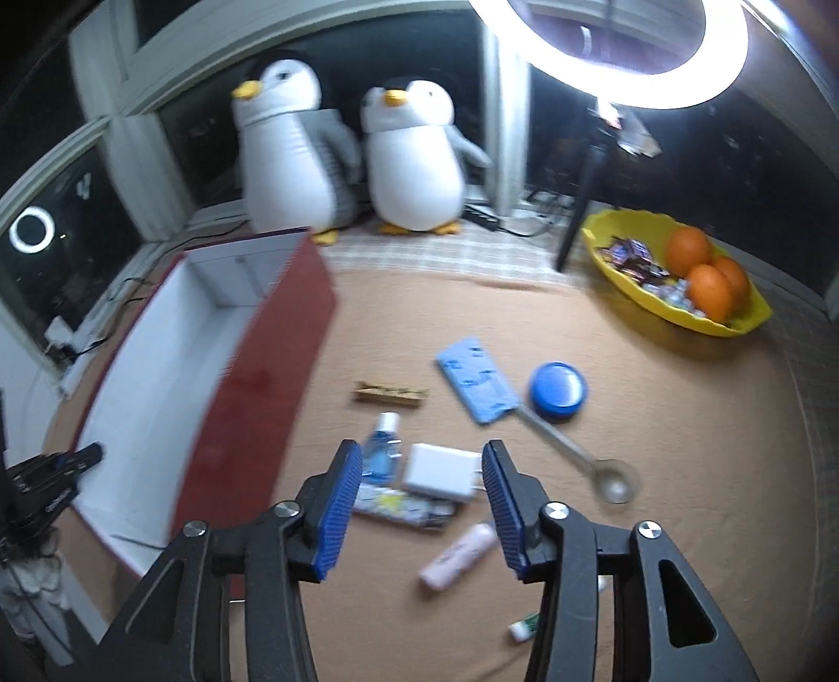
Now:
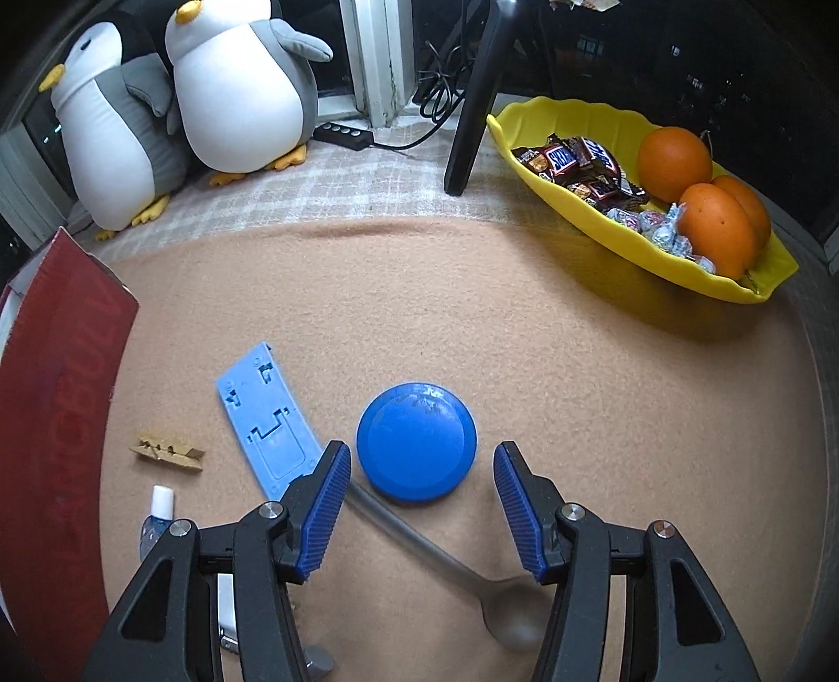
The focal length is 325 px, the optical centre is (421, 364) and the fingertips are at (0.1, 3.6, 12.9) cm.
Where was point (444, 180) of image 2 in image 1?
[555, 262]
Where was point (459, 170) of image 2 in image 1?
[562, 256]
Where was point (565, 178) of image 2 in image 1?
[620, 266]
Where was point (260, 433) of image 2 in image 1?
[471, 383]
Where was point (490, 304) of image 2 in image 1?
[584, 333]
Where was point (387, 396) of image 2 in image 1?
[546, 367]
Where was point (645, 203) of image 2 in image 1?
[666, 279]
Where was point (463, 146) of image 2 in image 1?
[567, 242]
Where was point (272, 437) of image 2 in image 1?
[480, 385]
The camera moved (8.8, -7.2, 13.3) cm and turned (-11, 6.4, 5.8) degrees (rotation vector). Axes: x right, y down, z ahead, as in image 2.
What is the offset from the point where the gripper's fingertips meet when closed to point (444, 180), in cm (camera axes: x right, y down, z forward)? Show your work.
Same point in image 1: (555, 262)
Lens distortion: too large to triangulate
Depth ≈ 20.1 cm
Right of the camera ≈ 1.6 cm
Down from the camera ≈ -12.9 cm
Offset = (right, down, depth) − fingertips = (1.6, -12.9, 20.1) − (0.1, 3.6, 12.9) = (1.5, -16.5, 7.2) cm
If I closed now, would that point be between the fingertips? no
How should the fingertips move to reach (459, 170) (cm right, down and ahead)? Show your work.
Same point in image 1: (562, 256)
Lens distortion: too large to triangulate
Depth ≈ 19.1 cm
Right of the camera ≈ 2.6 cm
Down from the camera ≈ -13.2 cm
Offset = (right, down, depth) − fingertips = (2.6, -13.2, 19.1) − (0.1, 3.6, 12.9) = (2.5, -16.8, 6.2) cm
If I closed now, would that point be between the fingertips? no
